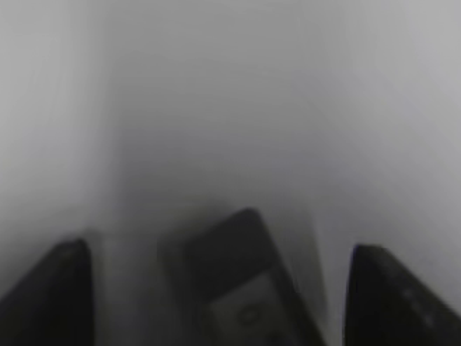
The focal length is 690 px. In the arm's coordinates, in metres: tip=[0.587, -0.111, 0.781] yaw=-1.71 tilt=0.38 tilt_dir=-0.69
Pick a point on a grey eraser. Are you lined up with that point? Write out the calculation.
Grey eraser: at (264, 339)
Where the gripper would land: (217, 314)
Offset right in the picture ~ 0.008 m
Offset up in the picture ~ -0.004 m
Picture right, in the arm's axes = (cos(yaw), sin(yaw)) = (cos(-1.71), sin(-1.71)) = (-0.139, -0.990)
Picture up, in the arm's axes = (-sin(yaw), cos(yaw)) = (0.990, -0.139)
Move = offset right * picture right + offset up * picture up = 0.008 * (-0.139, -0.990) + (-0.004) * (0.990, -0.139) = (-0.005, -0.007) m
New position = tip + move = (0.587, -0.111) + (-0.005, -0.007) = (0.582, -0.118) m
Distance to move = sqrt((-0.005)**2 + (-0.007)**2) = 0.009 m
Lined up (within 0.02 m)? 0.009 < 0.02, so yes
